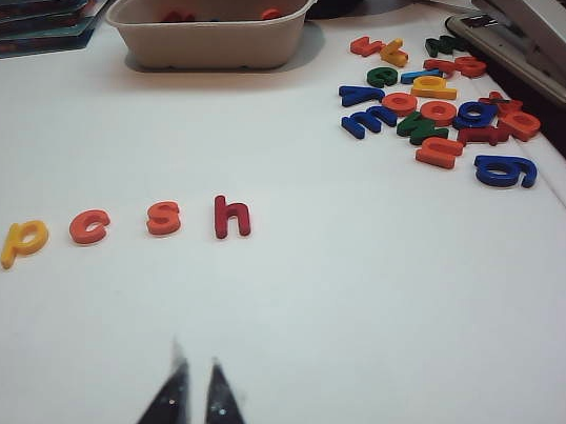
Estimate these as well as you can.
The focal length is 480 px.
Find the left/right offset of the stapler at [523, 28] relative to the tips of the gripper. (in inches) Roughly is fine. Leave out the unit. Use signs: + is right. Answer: 8
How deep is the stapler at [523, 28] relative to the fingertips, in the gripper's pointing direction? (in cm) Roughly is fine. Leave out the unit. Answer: 31
